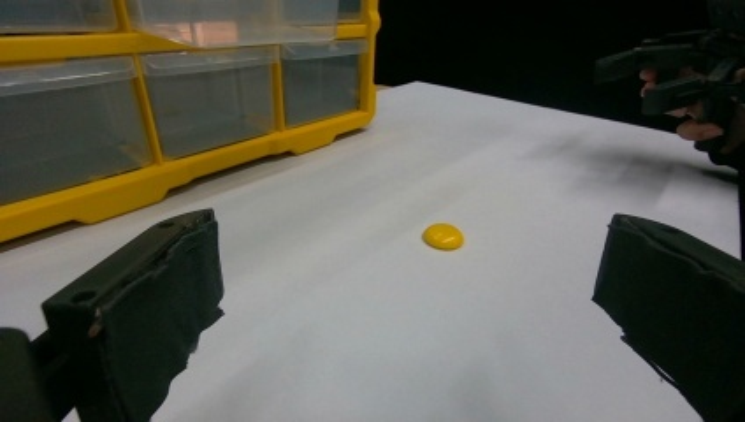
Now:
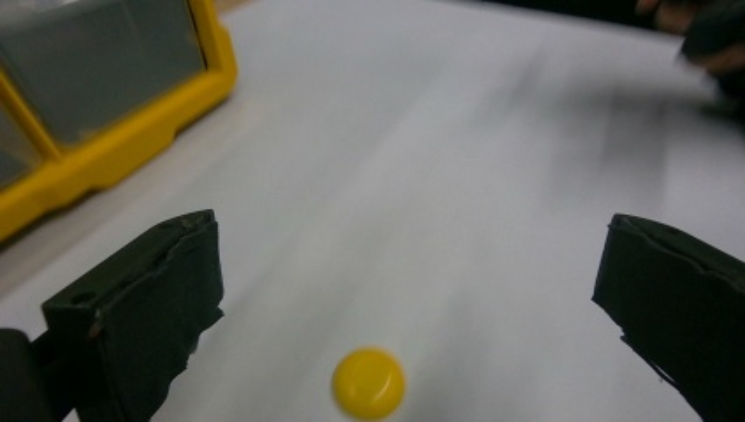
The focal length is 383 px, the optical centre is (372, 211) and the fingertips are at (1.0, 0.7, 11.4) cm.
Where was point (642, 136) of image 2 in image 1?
[648, 181]
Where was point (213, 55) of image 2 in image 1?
[364, 102]
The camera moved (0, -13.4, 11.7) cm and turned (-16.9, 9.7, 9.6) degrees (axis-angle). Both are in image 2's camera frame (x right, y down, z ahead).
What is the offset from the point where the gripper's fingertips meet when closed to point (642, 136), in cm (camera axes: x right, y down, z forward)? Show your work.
Same point in image 1: (648, 181)
Lens distortion: small
Without the rotation = (648, 181) rotated by (16.9, -9.7, -9.6) degrees = (560, 30)
Shift in y = 30 - 136 = -106 px
Pixels from centre = 30 - 211 = -181 px
Depth = (focal length · move down - pixels from centre · move ahead) / shift = (383 · (-13.4) - (-181) · 11.7) / (-106) = (-5132.2 - (-2117.7)) / (-106) = -3014.5 / (-106) = 28.4 cm
Right of the camera ≈ 20.2 cm
Down from the camera ≈ -5.6 cm
From the fingertips = (right, down, depth) - fingertips = (20.2, -5.6, 28.4) - (1.0, 0.7, 11.4) = (19.2, -6.3, 17.0) cm
Between the fingers? no
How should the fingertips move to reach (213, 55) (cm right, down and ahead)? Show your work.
Same point in image 1: (364, 102)
Lens distortion: small
Without the rotation = (364, 102) rotated by (16.9, -9.7, -9.6) degrees = (260, -30)
Shift in y = -30 - 55 = -85 px
Pixels from centre = -30 - 211 = -241 px
Depth = (focal length · move down - pixels from centre · move ahead) / shift = (383 · (-13.4) - (-241) · 11.7) / (-85) = (-5132.2 - (-2819.7)) / (-85) = -2312.5 / (-85) = 27.2 cm
Right of the camera ≈ -11.4 cm
Down from the camera ≈ -11.2 cm
From the fingertips = (right, down, depth) - fingertips = (-11.4, -11.2, 27.2) - (1.0, 0.7, 11.4) = (-12.4, -11.9, 15.8) cm
Between the fingers? no
